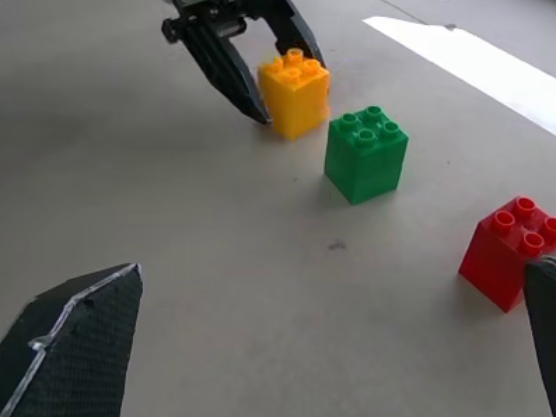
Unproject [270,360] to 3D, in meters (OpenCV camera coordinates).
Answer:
(-0.003, 0.065, 0.235)

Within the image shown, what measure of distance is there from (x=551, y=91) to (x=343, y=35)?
6.34 inches

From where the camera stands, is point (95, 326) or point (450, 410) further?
point (450, 410)

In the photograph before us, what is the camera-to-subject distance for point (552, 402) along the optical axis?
0.088 metres

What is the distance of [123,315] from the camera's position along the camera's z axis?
9.4cm

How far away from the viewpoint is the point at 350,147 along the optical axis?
0.288 m

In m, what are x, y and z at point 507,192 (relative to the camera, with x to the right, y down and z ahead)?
(0.132, -0.009, 0.314)

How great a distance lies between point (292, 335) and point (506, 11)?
390mm

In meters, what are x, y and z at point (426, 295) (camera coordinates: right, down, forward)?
(0.071, 0.042, 0.262)

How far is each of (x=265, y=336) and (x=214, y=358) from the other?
2.4 centimetres

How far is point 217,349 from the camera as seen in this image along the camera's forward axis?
238mm

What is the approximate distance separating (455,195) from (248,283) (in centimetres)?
13.2

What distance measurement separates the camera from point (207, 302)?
0.255 m

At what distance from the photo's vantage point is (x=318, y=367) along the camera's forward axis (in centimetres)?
23.4

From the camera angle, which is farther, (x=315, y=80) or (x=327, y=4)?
(x=327, y=4)

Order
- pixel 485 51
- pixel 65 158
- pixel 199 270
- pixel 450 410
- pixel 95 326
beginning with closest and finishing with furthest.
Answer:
pixel 95 326 → pixel 450 410 → pixel 199 270 → pixel 65 158 → pixel 485 51

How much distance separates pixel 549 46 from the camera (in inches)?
17.62

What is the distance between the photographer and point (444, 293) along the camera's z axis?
0.263 meters

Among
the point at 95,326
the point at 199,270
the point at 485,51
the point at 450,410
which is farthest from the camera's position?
the point at 485,51

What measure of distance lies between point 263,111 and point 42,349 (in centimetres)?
28.0

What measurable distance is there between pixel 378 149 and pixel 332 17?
21.6 cm

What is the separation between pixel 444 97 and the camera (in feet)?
1.255

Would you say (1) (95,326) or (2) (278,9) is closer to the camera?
(1) (95,326)
